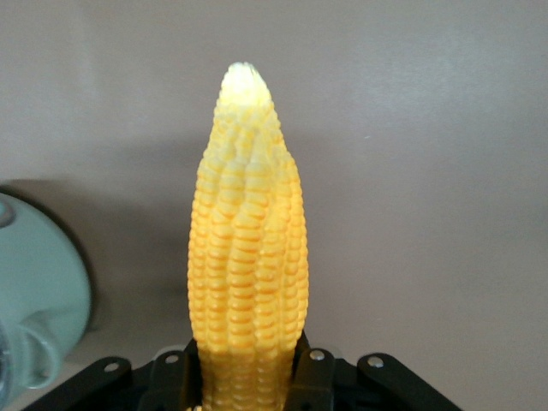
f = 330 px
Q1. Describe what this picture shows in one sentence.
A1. A black gripper holds a yellow ear of corn upright over a plain grey surface, with a pale teal rounded object partly visible at the left edge.

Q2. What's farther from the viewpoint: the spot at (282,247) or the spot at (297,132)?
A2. The spot at (297,132)

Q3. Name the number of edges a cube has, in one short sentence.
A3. A cube has 12 edges.

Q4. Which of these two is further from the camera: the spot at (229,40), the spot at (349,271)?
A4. The spot at (349,271)

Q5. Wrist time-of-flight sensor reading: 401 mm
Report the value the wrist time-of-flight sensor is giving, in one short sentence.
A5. The wrist time-of-flight sensor reads 401 mm.

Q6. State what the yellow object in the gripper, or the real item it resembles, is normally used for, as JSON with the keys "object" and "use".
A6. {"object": "ear of corn", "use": "eating as food"}

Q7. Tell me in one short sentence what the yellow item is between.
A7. The yellow item is between the black fingers of the gripper.

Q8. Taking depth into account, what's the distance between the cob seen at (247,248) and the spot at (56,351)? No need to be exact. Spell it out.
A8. Thirty-three centimetres

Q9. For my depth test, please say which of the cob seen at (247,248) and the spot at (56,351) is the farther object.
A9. The spot at (56,351)

